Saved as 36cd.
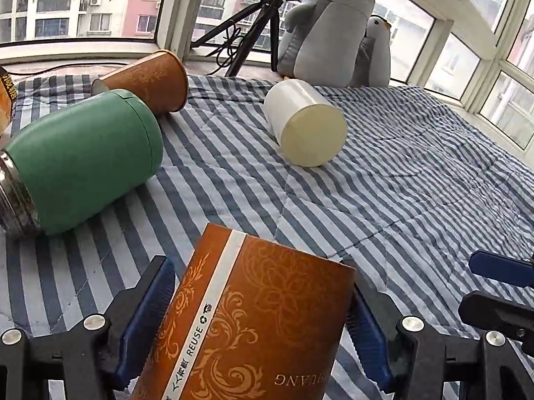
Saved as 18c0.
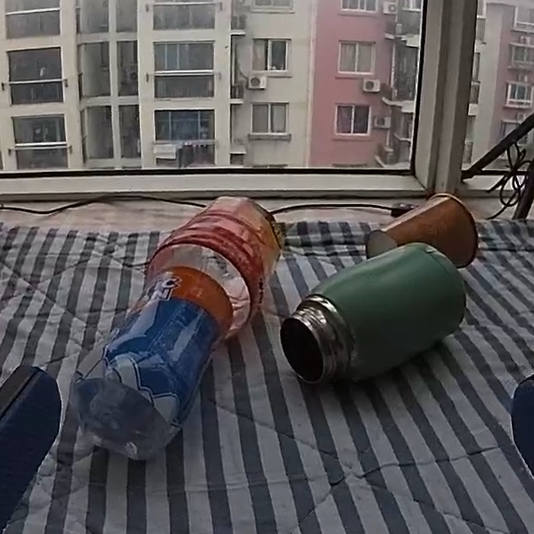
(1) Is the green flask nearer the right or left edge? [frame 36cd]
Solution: left
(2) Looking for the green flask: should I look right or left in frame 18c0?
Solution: right
